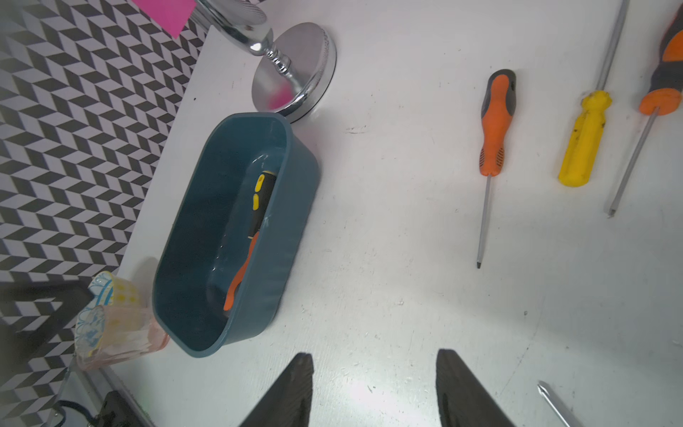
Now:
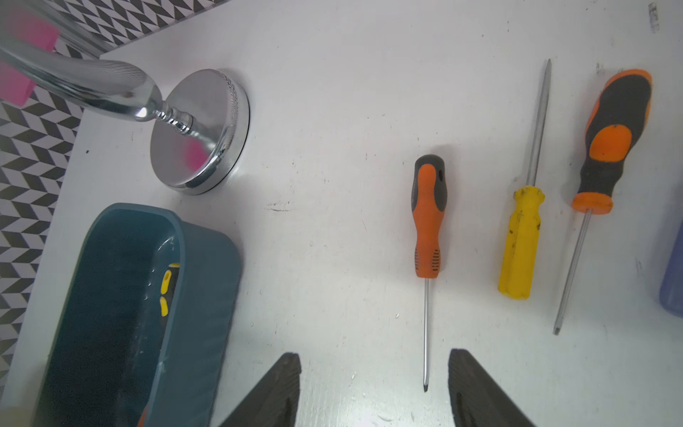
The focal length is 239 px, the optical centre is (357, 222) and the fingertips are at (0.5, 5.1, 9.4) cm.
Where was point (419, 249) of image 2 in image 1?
[485, 147]
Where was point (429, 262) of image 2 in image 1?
[494, 158]
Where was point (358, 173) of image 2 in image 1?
[431, 98]
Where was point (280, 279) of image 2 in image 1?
[352, 186]
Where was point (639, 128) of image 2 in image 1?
out of view
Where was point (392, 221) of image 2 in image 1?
[460, 135]
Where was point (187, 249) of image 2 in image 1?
[291, 146]
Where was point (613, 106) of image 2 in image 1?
out of view
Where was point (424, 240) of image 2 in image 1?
[491, 140]
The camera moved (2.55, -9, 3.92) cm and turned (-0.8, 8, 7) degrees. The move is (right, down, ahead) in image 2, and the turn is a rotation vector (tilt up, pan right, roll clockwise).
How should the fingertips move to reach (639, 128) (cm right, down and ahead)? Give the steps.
In image 1: out of view, so can't triangulate
Depth by eye ≈ 13.3 cm
Right of the camera ≈ 15.8 cm
Down from the camera ≈ -5.0 cm
Offset = (right, down, depth) - fingertips = (15.8, -5.0, 13.3) - (0.5, 5.1, 9.4) = (15.3, -10.1, 3.9) cm
Would the fingertips close on that exact spot? no
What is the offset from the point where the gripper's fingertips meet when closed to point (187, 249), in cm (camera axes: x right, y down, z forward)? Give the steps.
In image 1: (291, 146)
Lens distortion: small
With the camera's turn undone = (291, 146) rotated by (0.8, -8, -7) degrees = (243, 149)
Disparity in y = 149 - 249 = -100 px
Pixels from centre = 149 - 222 = -73 px
Depth = (focal length * move down - pixels from centre * move ahead) / disparity = (239 * (-9) - (-73) * 3.92) / (-100) = (-2151 - (-286.16)) / (-100) = -1864.84 / (-100) = 18.6 cm
Right of the camera ≈ -13.4 cm
Down from the camera ≈ 2.0 cm
Offset = (right, down, depth) - fingertips = (-13.4, 2.0, 18.6) - (0.5, 5.1, 9.4) = (-13.9, -3.1, 9.2) cm
Would the fingertips close on that exact spot? no
